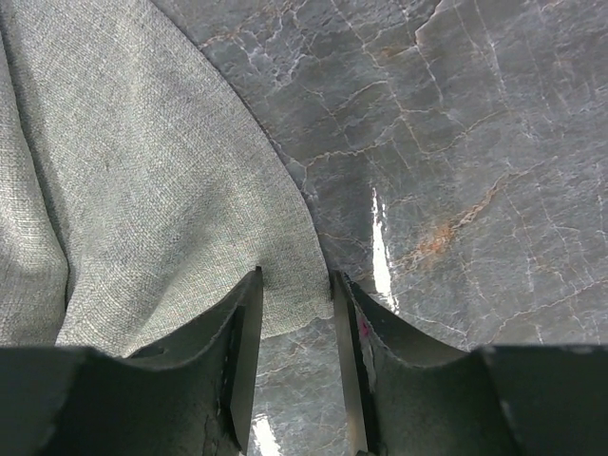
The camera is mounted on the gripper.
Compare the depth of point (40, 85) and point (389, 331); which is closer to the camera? Point (389, 331)
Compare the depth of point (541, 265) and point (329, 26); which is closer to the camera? Point (329, 26)
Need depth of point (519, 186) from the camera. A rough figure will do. Roughly 0.14 m
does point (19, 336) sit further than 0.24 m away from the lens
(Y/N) N
